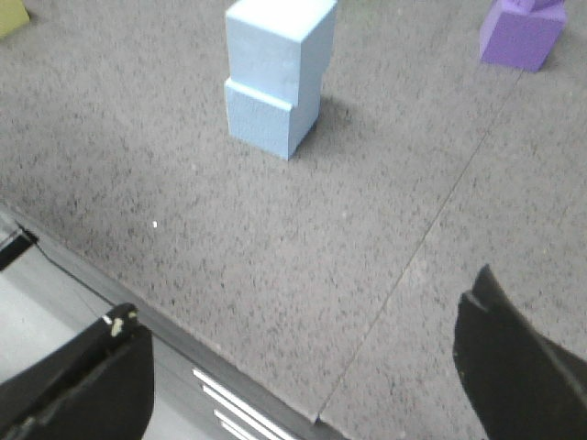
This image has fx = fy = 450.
Question: Can you tell if point 474,402 is closer to the camera than point 227,214?
Answer: Yes.

Question: Determine whether point 281,257 or point 245,136 is closer to the camera.
Answer: Of point 245,136 and point 281,257, the one nearer the lens is point 281,257.

Question: Can you tell how far point 557,304 is from the camera, in inches?
Answer: The estimated depth of point 557,304 from the camera is 12.7 inches.

Question: Which of point 561,71 and point 356,315 is the camera farther from?
Answer: Comparing how far point 561,71 and point 356,315 are from the camera, the farther is point 561,71.

Question: What distance separates point 474,402 from point 561,71, in inches?
Answer: The vector from point 474,402 to point 561,71 has a length of 19.0 inches.

Question: Quick check: how far is point 281,257 from point 245,136, in inches?
Answer: A straight line from point 281,257 to point 245,136 would be 4.7 inches long.

Question: Let me check the distance from point 227,214 to point 557,304. In inches, please.
Answer: A straight line from point 227,214 to point 557,304 would be 9.8 inches long.

